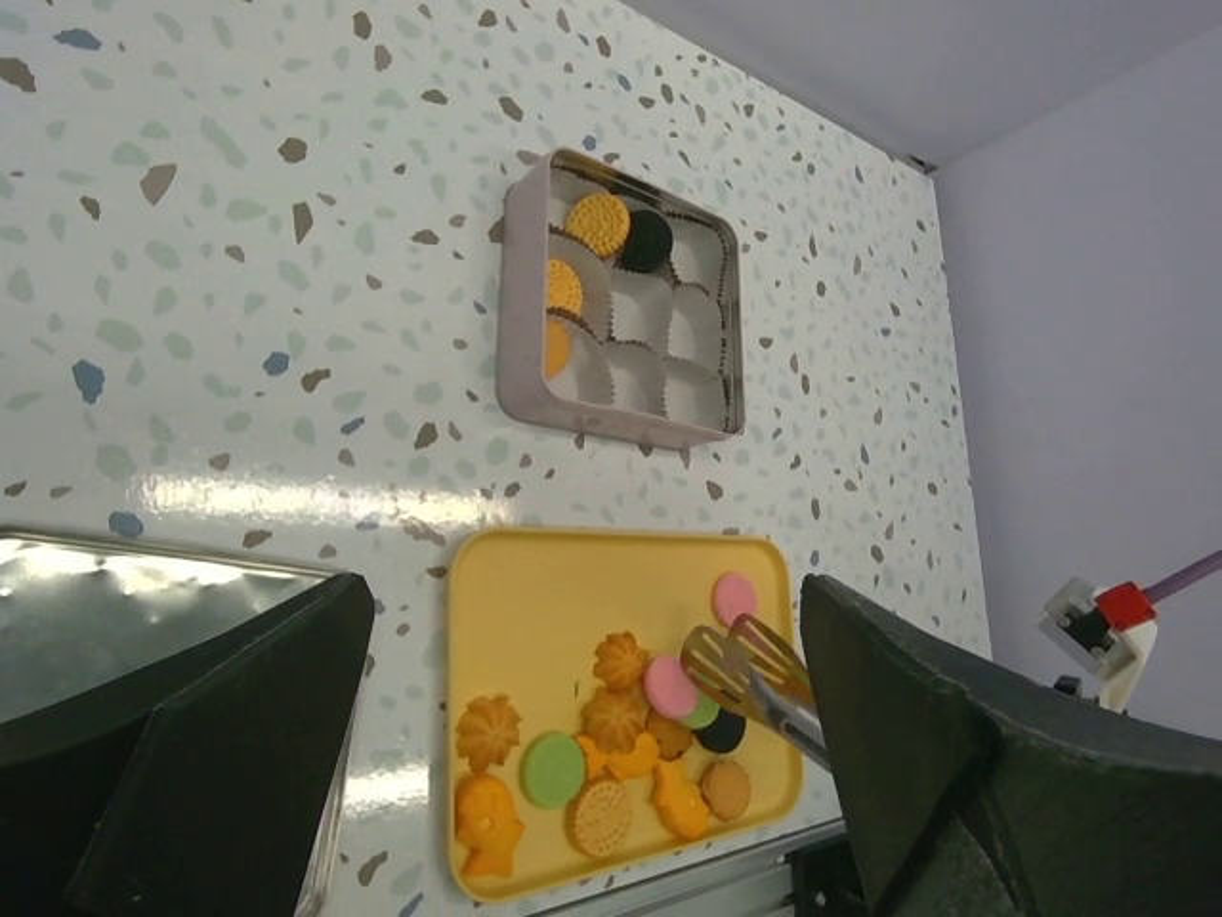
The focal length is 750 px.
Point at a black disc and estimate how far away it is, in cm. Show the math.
Position in the image: (652, 239)
Endpoints: (640, 272), (656, 213)
Apparent size = sqrt((656 - 640)^2 + (272 - 213)^2) = 61 px
Physical size ≈ 4.6 cm
Distance = focal length * physical size / apparent size = 750 * 4.6 / 61 = 56.6 cm
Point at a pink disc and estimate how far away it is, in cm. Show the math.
Position in the image: (673, 696)
Endpoints: (651, 663), (686, 715)
Apparent size = sqrt((686 - 651)^2 + (715 - 663)^2) = 63 px
Physical size ≈ 4.3 cm
Distance = focal length * physical size / apparent size = 750 * 4.3 / 63 = 51.2 cm
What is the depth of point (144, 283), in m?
0.38
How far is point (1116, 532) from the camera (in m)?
0.78
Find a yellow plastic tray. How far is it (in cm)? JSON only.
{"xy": [537, 593], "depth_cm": 49.2}
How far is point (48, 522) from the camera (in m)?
0.34
